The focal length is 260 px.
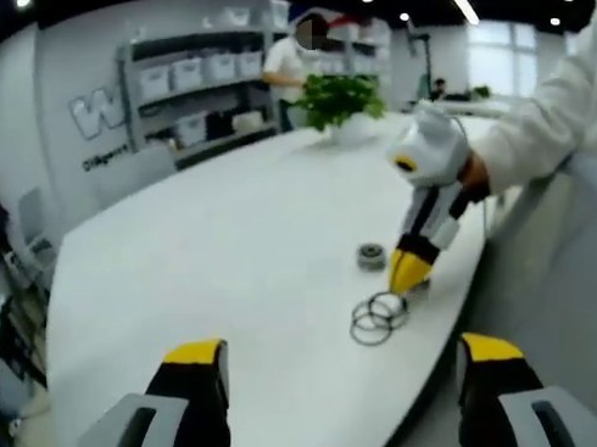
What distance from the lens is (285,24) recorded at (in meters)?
2.329

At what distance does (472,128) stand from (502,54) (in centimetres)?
427.4

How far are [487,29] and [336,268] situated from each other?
5.684 m

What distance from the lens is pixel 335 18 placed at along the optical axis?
3.231 m

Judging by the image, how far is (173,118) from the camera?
2.381 metres

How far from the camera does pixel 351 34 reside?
297.4 centimetres

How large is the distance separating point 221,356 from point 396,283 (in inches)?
7.89

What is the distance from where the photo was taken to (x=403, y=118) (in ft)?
4.776

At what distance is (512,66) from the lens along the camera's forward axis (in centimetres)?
286.3

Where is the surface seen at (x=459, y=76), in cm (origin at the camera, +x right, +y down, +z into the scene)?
(304.9, -293.3, 373.8)

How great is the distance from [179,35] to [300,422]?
8.346 ft

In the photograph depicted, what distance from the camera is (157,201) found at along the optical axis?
2.572ft

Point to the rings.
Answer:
(378, 317)

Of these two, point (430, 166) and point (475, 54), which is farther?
point (475, 54)

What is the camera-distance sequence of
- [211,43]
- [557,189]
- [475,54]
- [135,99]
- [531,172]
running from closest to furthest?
[557,189] → [531,172] → [135,99] → [211,43] → [475,54]

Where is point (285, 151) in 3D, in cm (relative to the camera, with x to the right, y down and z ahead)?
(-5.6, -29.1, 102.8)

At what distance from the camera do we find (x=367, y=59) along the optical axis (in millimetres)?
3569

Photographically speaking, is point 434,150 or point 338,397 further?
point 434,150
